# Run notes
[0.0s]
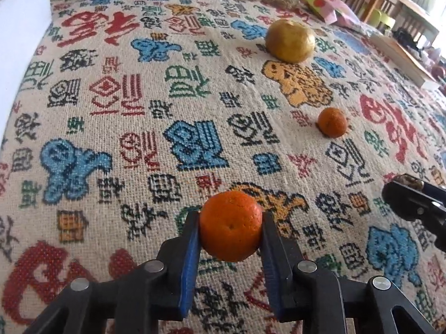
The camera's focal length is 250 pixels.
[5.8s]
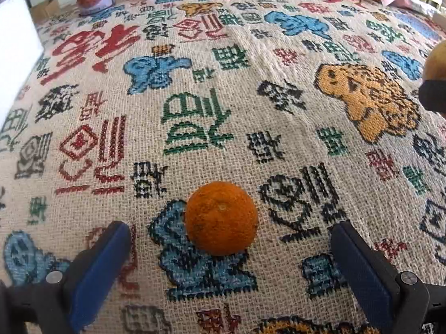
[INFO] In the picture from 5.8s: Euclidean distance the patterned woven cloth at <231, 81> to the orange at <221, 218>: 11.9 centimeters
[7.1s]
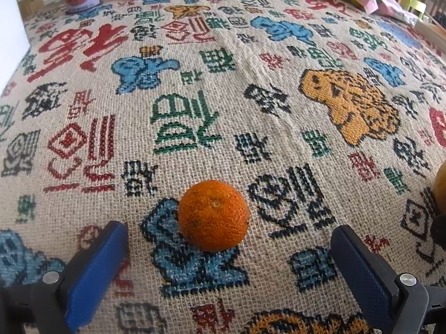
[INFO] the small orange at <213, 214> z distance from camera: 9.8 centimeters
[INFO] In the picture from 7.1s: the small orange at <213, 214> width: 3.1 centimeters
